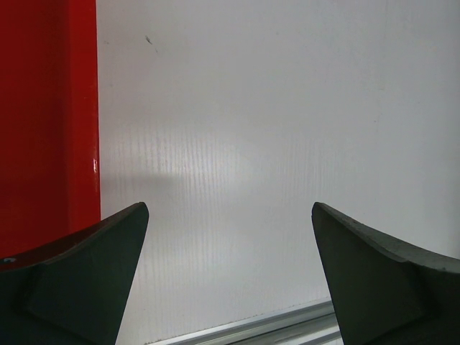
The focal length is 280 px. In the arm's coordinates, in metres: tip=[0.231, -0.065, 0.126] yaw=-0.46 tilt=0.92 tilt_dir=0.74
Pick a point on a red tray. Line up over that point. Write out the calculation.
Red tray: at (50, 200)
Going straight down, the gripper lands at: (162, 193)
Offset right in the image ≈ -0.086 m
Offset up in the image ≈ -0.001 m
Image right, in the arm's axes = (cos(yaw), sin(yaw)) = (cos(-0.46), sin(-0.46)) = (0.896, -0.444)
Image up, in the arm's axes = (-sin(yaw), cos(yaw)) = (0.444, 0.896)
Move = offset right · image right + offset up · image up = -0.086 · (0.896, -0.444) + (-0.001) · (0.444, 0.896) = (-0.077, 0.037) m
Goal = tip + move = (0.231, -0.065) + (-0.077, 0.037) = (0.154, -0.028) m
Distance to move = √((-0.077)² + 0.037²) = 0.085 m
Already lined up (within 0.02 m)? 0.085 ≥ 0.02, so no
